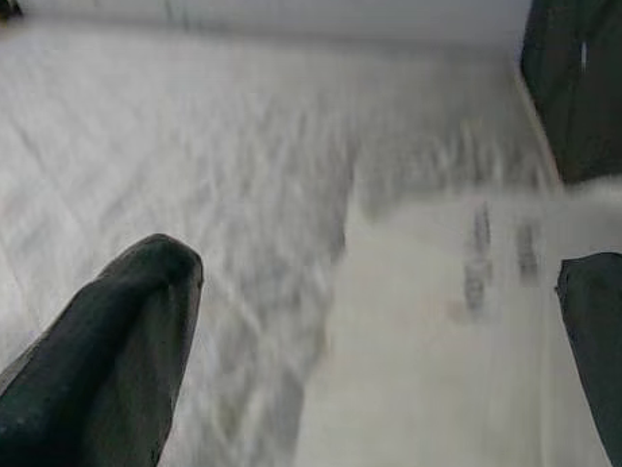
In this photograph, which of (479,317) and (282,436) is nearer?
(479,317)

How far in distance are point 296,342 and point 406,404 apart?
257mm

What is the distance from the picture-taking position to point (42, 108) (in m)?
1.03

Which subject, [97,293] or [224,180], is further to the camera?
[224,180]

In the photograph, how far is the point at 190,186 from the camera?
83.2cm

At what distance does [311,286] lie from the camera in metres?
0.67

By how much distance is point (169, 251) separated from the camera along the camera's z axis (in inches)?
3.73

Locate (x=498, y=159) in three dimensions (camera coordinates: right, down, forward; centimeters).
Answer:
(31.4, -12.3, 90.4)

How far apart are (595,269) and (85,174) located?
86.4 cm

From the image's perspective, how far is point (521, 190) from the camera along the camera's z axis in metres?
0.83

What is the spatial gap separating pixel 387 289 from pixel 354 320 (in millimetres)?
40

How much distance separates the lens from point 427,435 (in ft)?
1.09

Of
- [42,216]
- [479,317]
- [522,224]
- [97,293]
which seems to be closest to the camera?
[97,293]

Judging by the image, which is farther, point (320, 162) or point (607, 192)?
point (320, 162)

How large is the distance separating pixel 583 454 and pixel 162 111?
2.992 feet

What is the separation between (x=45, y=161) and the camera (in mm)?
887

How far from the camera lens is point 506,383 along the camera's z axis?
353mm

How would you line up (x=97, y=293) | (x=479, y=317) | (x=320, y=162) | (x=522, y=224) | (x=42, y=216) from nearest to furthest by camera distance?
(x=97, y=293), (x=479, y=317), (x=522, y=224), (x=42, y=216), (x=320, y=162)

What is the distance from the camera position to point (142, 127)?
3.216ft

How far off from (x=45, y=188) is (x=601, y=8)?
845mm

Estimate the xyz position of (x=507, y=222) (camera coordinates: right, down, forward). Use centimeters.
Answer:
(18.4, -1.1, 50.5)

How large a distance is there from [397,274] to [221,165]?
47.6cm

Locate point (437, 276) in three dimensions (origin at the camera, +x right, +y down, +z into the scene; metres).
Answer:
(0.104, 0.035, 0.442)
